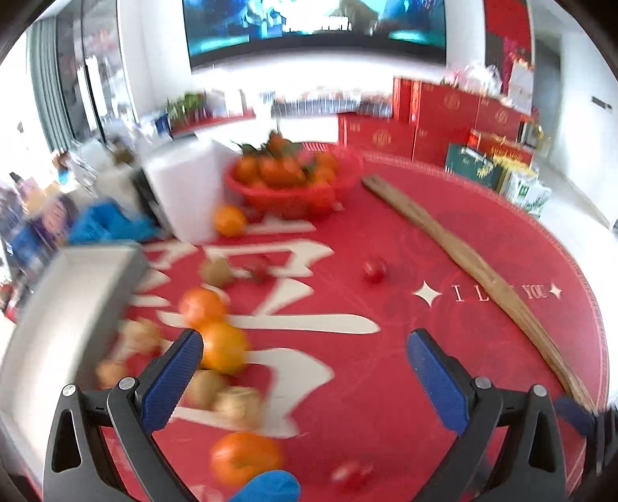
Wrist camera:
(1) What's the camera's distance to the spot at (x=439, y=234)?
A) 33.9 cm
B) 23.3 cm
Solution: B)
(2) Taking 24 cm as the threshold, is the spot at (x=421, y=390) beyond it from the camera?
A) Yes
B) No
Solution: B)
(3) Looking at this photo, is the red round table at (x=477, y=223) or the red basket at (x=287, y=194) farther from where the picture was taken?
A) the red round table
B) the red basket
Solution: A)
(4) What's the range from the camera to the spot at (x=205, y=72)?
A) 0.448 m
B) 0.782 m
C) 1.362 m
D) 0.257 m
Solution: C)
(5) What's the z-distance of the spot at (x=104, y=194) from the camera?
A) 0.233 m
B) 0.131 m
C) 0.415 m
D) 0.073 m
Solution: A)
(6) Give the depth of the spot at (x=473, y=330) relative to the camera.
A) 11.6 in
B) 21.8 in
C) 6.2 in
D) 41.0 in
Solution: C)
